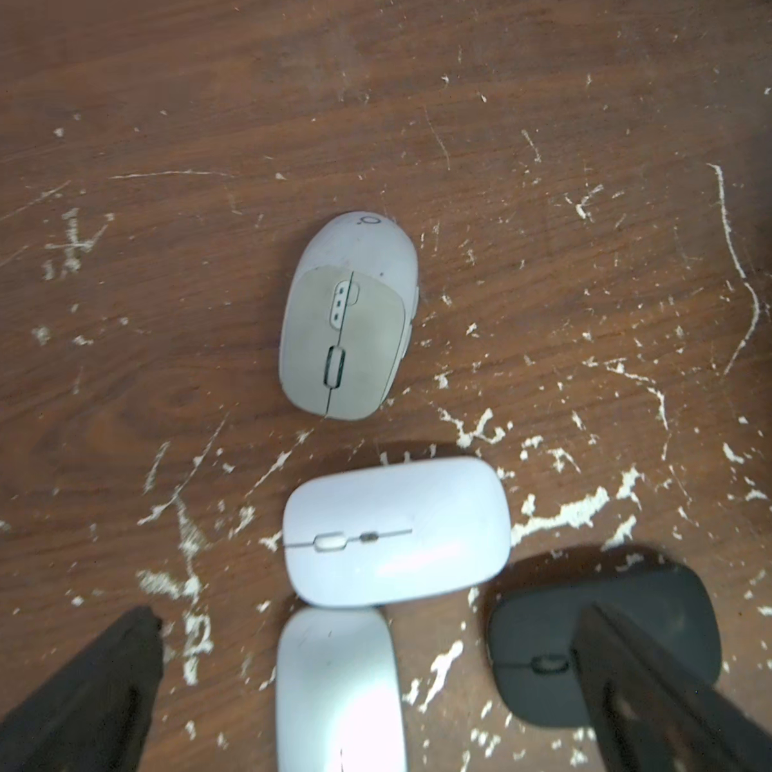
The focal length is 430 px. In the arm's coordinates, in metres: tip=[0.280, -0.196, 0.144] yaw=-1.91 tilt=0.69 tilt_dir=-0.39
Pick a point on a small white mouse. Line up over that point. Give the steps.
Small white mouse: at (338, 698)
Going straight down, the gripper lands at: (348, 553)
Offset right in the image ≈ -0.004 m
Offset up in the image ≈ -0.055 m
Image right, in the arm's axes = (cos(yaw), sin(yaw)) = (cos(-1.91), sin(-1.91)) = (-0.333, -0.943)
Image up, in the arm's axes = (-sin(yaw), cos(yaw)) = (0.943, -0.333)
Move = offset right × image right + offset up × image up = -0.004 × (-0.333, -0.943) + (-0.055) × (0.943, -0.333) = (-0.051, 0.022) m
New position = tip + move = (0.280, -0.196) + (-0.051, 0.022) = (0.229, -0.174) m
Length of the move = √((-0.051)² + 0.022²) = 0.056 m
Lined up already (within 0.02 m)? 0.056 ≥ 0.02, so no
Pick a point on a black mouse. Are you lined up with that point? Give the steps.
Black mouse: at (660, 597)
Going straight down, the gripper lands at: (348, 553)
Offset right in the image ≈ 0.143 m
Offset up in the image ≈ -0.017 m
Image right, in the arm's axes = (cos(yaw), sin(yaw)) = (cos(-1.91), sin(-1.91)) = (-0.333, -0.943)
Image up, in the arm's axes = (-sin(yaw), cos(yaw)) = (0.943, -0.333)
Move = offset right × image right + offset up × image up = 0.143 × (-0.333, -0.943) + (-0.017) × (0.943, -0.333) = (-0.064, -0.129) m
New position = tip + move = (0.280, -0.196) + (-0.064, -0.129) = (0.216, -0.325) m
Length of the move = √((-0.064)² + (-0.129)²) = 0.144 m
Lined up (within 0.02 m)? 0.144 ≥ 0.02, so no
